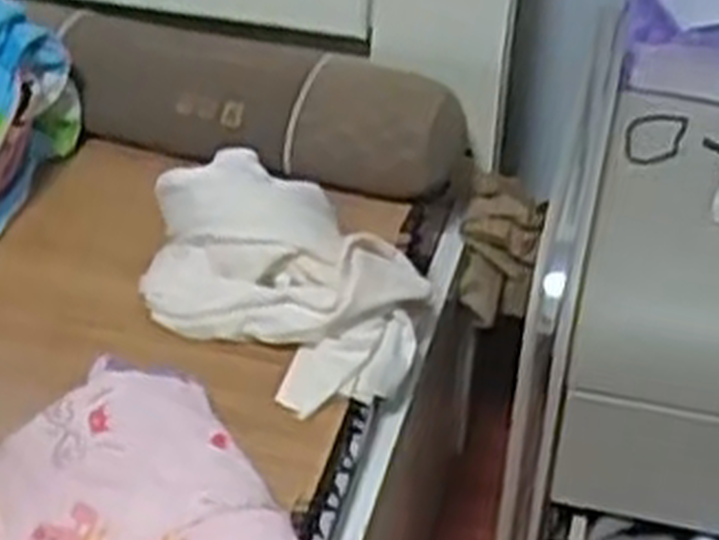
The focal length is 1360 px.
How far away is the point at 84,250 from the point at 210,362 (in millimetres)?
164

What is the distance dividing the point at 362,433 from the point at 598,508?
26.2 centimetres

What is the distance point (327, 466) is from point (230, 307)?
0.144 m

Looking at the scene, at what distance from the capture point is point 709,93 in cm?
117.6

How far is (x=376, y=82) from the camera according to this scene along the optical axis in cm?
115.0

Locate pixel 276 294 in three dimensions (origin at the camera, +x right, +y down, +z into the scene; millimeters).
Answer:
(-62, 18, 1008)

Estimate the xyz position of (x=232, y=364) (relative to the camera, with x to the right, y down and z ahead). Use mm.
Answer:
(-95, 70, 1007)

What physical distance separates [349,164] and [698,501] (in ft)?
1.283

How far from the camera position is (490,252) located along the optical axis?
1198 millimetres

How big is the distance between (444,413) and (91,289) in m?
0.417

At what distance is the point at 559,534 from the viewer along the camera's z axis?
1181mm

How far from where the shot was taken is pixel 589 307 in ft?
3.490

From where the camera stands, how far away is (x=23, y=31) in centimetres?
109.2

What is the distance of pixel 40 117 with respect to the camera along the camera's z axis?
1149 mm

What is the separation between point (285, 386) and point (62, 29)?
40.6 centimetres

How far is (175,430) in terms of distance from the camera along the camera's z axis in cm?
89.7

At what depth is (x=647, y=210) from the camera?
1.104 metres

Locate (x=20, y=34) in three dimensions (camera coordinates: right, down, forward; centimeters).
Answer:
(-27.5, -19.1, 109.1)
